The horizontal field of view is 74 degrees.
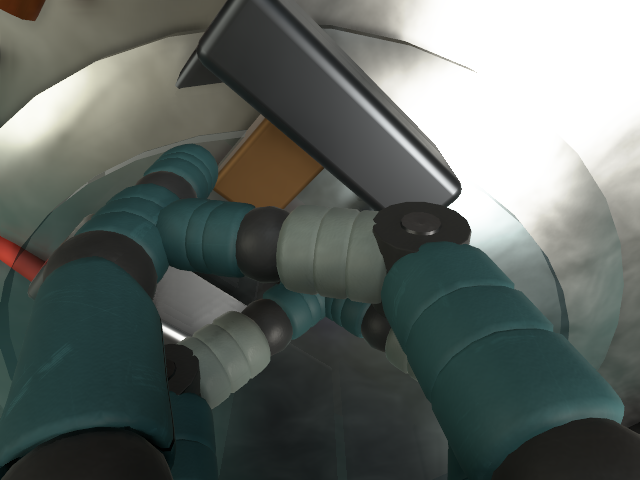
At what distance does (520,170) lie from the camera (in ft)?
0.830

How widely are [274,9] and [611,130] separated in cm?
23.9

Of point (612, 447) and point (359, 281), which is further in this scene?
point (359, 281)

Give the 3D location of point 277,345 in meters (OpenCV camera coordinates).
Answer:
(-0.012, 0.029, 0.115)

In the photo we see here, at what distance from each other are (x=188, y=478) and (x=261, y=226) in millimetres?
49

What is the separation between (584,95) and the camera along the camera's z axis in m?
0.257

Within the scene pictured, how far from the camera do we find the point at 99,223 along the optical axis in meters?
0.082

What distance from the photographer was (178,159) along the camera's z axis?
0.110 meters

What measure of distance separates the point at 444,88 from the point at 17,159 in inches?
9.79

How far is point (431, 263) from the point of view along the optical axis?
0.066m

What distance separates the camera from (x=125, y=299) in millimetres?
65

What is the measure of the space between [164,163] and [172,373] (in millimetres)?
52

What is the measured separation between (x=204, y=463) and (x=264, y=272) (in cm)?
3.9

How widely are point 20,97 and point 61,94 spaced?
43mm

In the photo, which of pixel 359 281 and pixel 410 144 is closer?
pixel 359 281

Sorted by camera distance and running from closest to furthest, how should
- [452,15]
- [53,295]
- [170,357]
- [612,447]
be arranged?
[612,447], [53,295], [170,357], [452,15]

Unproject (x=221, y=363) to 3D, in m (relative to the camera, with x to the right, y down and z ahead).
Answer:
(-0.024, 0.030, 0.103)

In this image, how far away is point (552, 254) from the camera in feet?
0.944

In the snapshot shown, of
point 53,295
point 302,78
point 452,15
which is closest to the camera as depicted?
point 53,295

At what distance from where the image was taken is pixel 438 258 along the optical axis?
0.067 meters

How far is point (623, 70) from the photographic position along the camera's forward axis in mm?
250

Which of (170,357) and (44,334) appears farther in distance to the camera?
(170,357)

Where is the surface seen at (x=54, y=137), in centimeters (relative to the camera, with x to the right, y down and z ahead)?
(-15.1, -5.8, 23.9)
